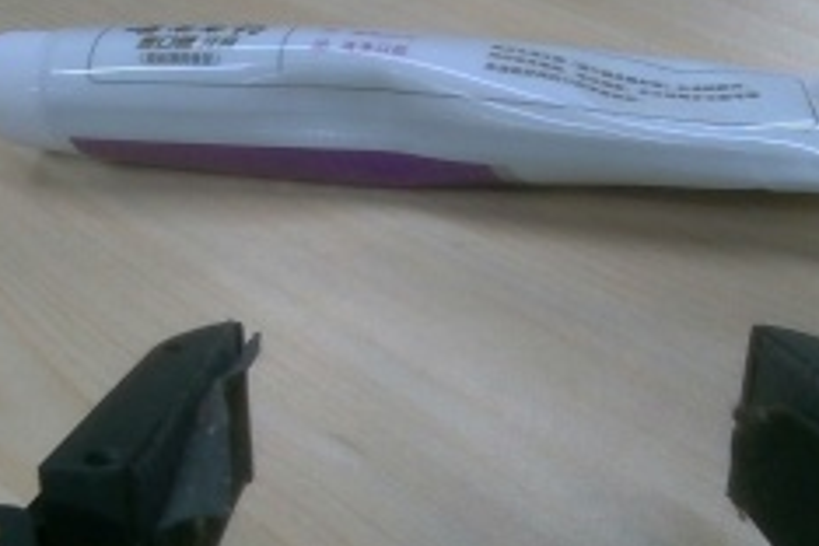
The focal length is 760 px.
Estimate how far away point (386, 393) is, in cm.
14.8
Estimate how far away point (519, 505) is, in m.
0.13
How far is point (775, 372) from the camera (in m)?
0.09
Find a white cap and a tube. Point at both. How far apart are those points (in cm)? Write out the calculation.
White cap: at (12, 54), depth ≈ 17.1 cm
Tube: at (323, 103), depth ≈ 15.9 cm
Offset in the image plane ≈ 7.4 cm
Depth offset = 17.1 - 15.9 = 1.2 cm
Straight-line distance = √(offset in the image plane² + depth offset²) = √(7.4² + 1.2²) = 7.5 cm
